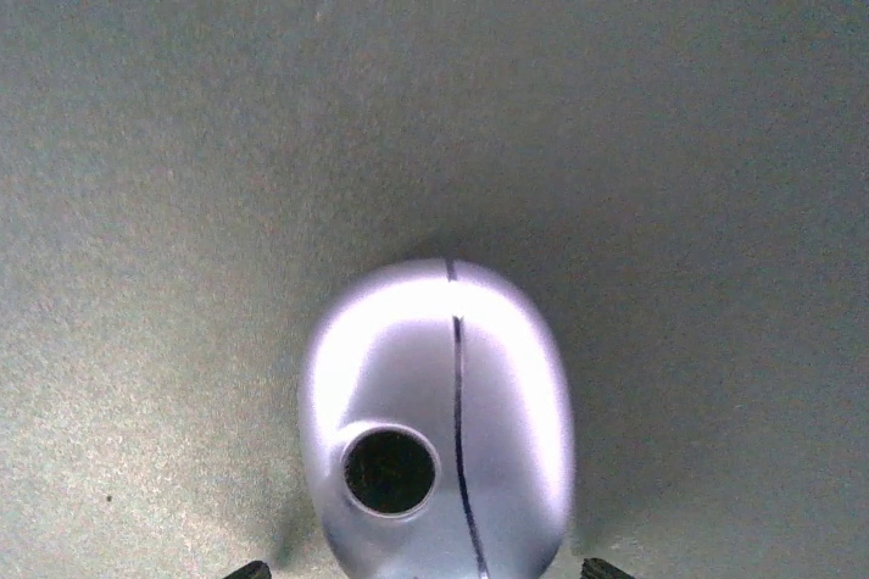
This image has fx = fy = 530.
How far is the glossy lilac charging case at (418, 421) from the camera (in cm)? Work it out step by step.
Physical size ~ 5.3 cm
Edge pixels: (300, 421), (573, 421)
Size in the image = 573 - 300 = 273 px
Depth = focal length * physical size / size in the image = 530 * 5.3 / 273 = 10.3 cm
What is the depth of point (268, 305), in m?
0.108
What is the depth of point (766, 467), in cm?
11.6
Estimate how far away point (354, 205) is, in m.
0.106
